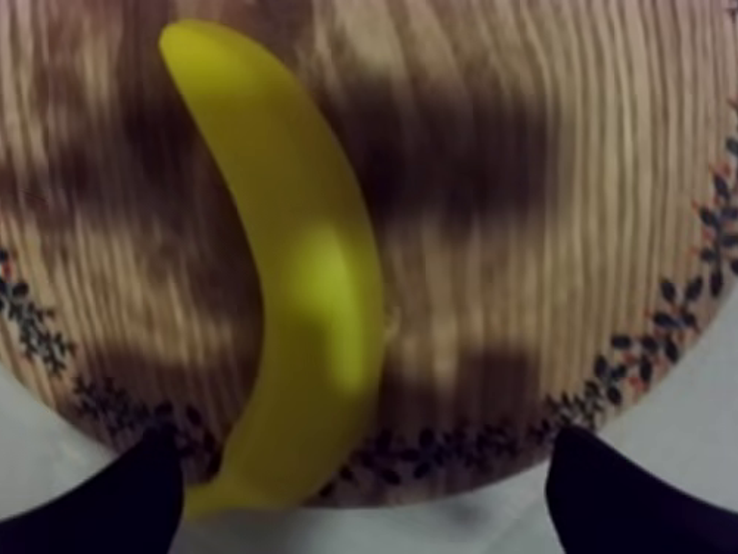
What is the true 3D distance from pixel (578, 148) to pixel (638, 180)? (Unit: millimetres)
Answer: 24 millimetres
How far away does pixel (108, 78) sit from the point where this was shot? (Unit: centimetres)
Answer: 16.3 centimetres
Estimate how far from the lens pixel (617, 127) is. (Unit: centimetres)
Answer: 16.7 centimetres
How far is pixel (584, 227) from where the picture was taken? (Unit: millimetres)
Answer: 177 millimetres
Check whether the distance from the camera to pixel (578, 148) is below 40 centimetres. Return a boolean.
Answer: True
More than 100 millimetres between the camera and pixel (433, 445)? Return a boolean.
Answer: True
